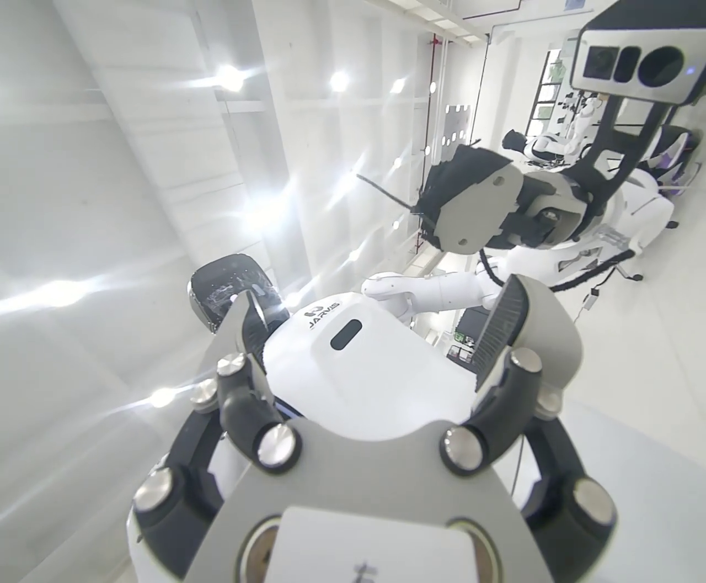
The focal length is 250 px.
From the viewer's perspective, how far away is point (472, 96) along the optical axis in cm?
680.3

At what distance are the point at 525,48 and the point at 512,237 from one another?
841.3cm

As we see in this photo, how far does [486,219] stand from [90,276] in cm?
470.8

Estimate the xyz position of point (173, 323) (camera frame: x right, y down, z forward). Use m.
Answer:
(-3.204, 0.805, 3.925)

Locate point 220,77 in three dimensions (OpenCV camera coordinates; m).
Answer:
(-2.375, -3.012, 3.802)

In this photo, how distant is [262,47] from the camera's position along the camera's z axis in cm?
390.8

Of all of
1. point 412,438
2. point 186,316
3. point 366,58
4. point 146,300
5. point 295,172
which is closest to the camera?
point 412,438

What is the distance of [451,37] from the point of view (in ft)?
21.079

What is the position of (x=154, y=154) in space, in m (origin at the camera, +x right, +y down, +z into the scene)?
(-3.057, -1.642, 3.431)

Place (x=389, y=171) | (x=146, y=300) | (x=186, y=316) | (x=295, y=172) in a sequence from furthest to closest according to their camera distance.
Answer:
1. (x=389, y=171)
2. (x=295, y=172)
3. (x=186, y=316)
4. (x=146, y=300)

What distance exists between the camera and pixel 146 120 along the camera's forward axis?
3293 millimetres

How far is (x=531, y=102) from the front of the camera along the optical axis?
6.053 m

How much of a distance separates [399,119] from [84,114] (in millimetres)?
5902

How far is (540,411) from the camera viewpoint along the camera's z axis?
70mm

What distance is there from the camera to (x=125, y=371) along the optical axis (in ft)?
11.780

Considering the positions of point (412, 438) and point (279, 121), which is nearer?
point (412, 438)

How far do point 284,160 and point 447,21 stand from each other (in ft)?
17.670

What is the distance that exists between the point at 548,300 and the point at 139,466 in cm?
612.0

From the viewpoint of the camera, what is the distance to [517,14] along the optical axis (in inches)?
223.36

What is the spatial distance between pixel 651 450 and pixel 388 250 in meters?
7.004

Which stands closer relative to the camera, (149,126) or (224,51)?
(149,126)

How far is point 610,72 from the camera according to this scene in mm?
142

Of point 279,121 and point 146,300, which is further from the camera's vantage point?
point 279,121
